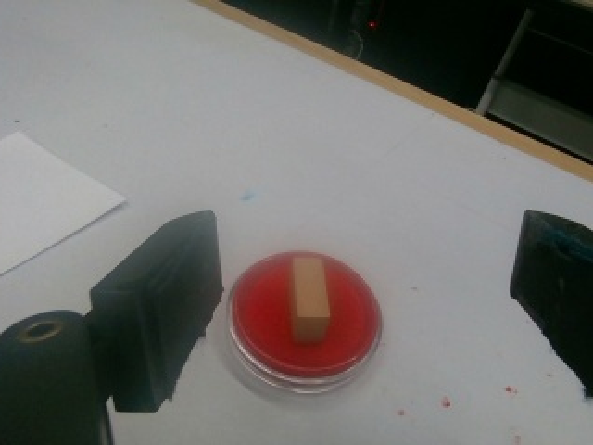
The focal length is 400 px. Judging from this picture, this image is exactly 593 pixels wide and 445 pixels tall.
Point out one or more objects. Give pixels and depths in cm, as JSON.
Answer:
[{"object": "round red dish", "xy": [262, 336], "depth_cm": 19.0}, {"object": "small tan wooden block", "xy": [310, 299], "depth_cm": 18.0}]

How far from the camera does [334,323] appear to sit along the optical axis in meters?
0.199

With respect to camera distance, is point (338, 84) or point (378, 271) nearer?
point (378, 271)

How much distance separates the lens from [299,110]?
393 mm

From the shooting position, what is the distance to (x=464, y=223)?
0.301 m

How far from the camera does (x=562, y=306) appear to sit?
0.251 feet

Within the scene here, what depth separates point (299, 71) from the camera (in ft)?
1.513

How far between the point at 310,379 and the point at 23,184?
21.4cm

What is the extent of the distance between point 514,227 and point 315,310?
21.5cm

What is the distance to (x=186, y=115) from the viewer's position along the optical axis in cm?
35.2

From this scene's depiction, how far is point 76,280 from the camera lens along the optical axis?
0.711 feet

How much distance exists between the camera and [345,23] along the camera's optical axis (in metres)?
1.815

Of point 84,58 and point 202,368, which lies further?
point 84,58

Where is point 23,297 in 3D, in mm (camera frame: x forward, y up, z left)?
(206, -36, 131)

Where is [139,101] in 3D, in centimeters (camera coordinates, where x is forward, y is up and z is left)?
(35.9, 10.5, 13.3)

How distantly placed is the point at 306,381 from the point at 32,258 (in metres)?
0.158

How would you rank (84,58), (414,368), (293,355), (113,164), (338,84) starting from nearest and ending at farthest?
1. (293,355)
2. (414,368)
3. (113,164)
4. (84,58)
5. (338,84)

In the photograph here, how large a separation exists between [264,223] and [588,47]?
1488mm
